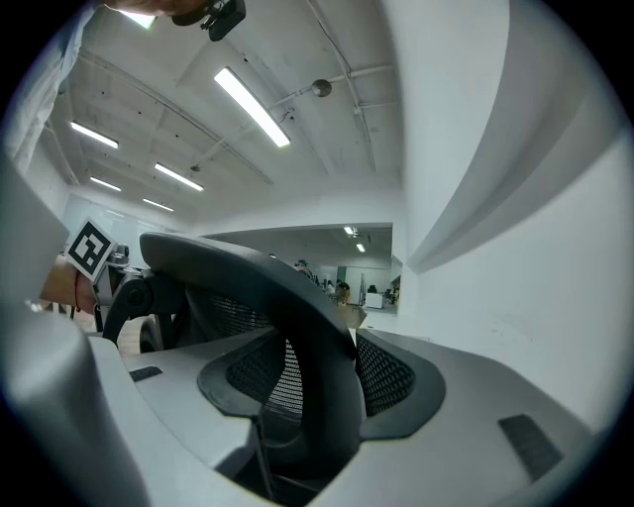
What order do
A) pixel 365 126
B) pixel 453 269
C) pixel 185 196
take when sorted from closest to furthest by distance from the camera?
pixel 453 269 → pixel 365 126 → pixel 185 196

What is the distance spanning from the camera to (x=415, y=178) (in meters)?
1.057

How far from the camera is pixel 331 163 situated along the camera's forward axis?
2444 millimetres

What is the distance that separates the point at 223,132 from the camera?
1937mm

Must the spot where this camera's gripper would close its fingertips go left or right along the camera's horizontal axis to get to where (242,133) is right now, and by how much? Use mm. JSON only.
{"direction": "left", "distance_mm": 1277}

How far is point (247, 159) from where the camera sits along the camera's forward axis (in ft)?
8.585

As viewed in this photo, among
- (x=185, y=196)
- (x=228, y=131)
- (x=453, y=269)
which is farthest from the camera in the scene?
(x=185, y=196)

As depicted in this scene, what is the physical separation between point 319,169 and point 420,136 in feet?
7.688

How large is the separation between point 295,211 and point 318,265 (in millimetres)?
3148

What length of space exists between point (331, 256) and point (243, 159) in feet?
13.772

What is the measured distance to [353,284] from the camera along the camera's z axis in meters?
5.416

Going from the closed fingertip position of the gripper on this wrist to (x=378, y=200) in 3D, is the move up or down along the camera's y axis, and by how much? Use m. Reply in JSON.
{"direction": "up", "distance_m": 0.926}

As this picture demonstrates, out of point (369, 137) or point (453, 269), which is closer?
point (453, 269)

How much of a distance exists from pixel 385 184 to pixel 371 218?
0.649 meters

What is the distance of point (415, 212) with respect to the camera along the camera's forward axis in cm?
118.4

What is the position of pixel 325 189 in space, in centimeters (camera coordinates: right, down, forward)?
(13.4, -125.2, 272.9)

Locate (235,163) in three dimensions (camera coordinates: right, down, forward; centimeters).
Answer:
(-191.4, -210.4, 288.7)

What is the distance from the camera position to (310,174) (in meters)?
2.955

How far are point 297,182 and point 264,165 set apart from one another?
79.1cm

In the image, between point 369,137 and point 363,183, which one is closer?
point 369,137

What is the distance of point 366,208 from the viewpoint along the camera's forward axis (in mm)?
2302

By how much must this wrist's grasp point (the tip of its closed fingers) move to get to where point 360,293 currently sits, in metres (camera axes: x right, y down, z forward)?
(1.523, 1.353, 5.155)

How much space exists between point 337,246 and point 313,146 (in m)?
3.909

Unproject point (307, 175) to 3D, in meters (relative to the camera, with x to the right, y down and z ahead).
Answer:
(-0.232, -1.705, 2.996)

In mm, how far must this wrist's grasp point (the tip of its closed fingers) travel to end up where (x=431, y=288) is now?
1431

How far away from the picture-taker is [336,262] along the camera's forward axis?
218.33 inches

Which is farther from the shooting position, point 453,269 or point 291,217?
point 291,217
